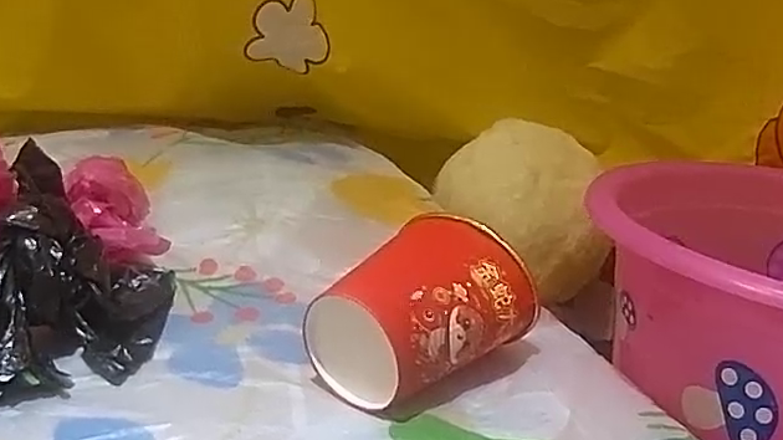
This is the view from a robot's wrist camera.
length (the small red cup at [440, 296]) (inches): 3.9
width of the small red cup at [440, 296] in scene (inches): 2.4
